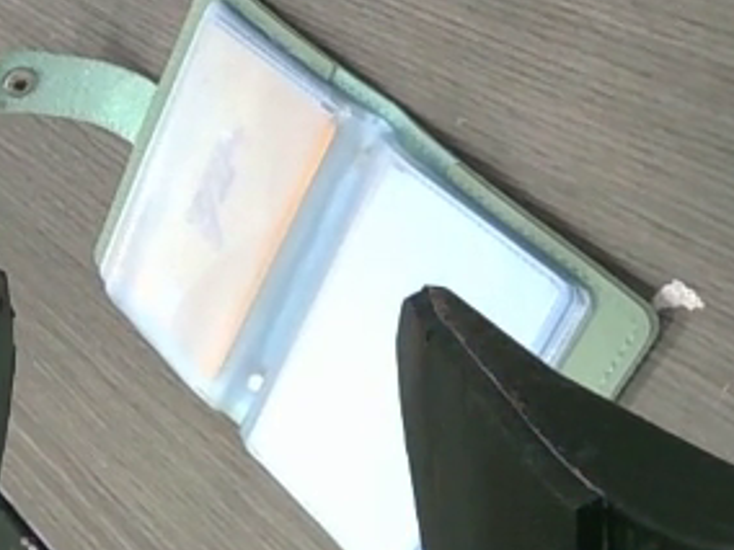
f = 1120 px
<question>Check whether the distance from the camera to the point at column 37, row 334 exceeds 500 mm. Return JSON.</question>
<answer>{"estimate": false}</answer>
<question>What depth does the camera see the point at column 210, row 153 at in mm? Roughly is fine. Return JSON.</question>
<answer>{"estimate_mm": 302}</answer>
<question>Give me the depth of the point at column 500, row 313. Measure in mm. Roughly is fine. Return JSON.</question>
<answer>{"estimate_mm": 252}</answer>
<question>How much farther from the camera is the point at column 81, row 256 than the point at column 520, row 114 in mm? Roughly is fine. Return JSON.</question>
<answer>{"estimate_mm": 109}</answer>
<question>Estimate the camera's range to the point at column 569, row 151. Measure in mm. Roughly is fine. Return JSON.</question>
<answer>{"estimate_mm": 248}</answer>
